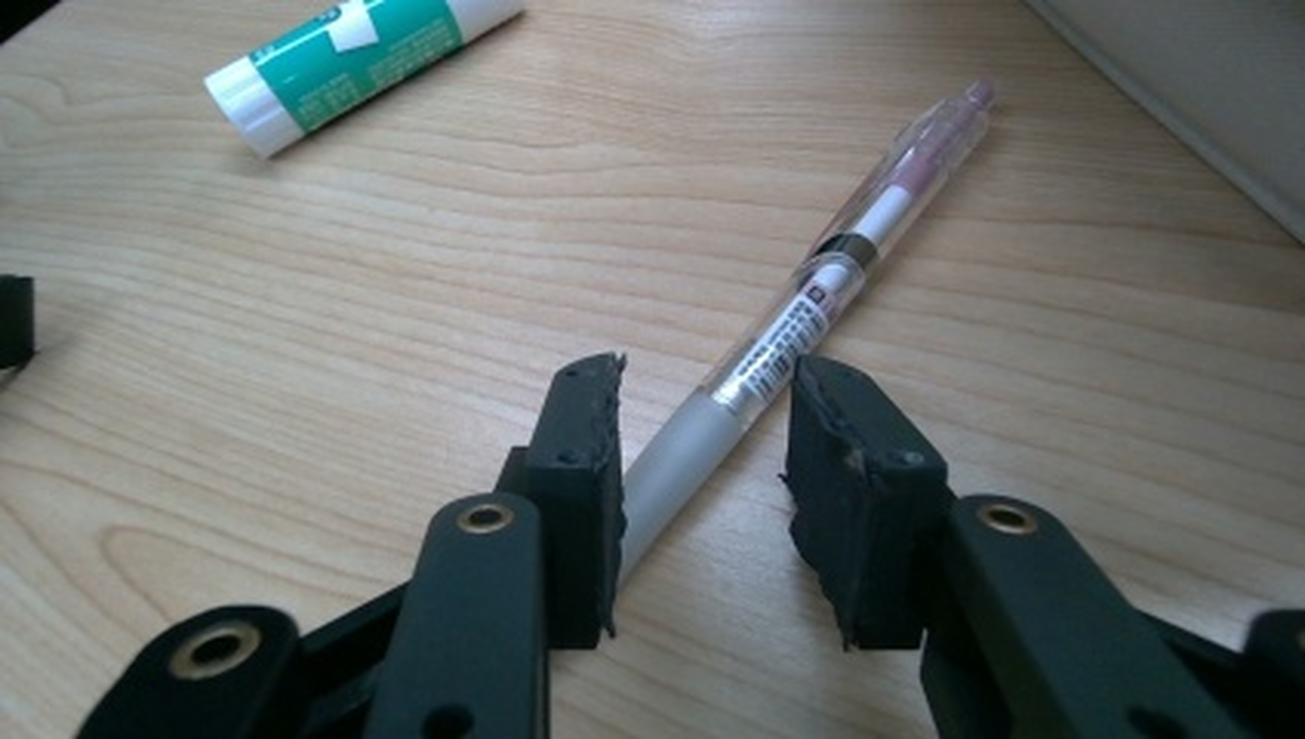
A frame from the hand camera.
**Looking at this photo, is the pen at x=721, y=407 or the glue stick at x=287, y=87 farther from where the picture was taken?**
The glue stick is more distant.

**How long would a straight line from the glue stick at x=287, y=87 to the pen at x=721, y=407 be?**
My estimate is 159 mm.

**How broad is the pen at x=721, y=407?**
The pen at x=721, y=407: about 11 mm.

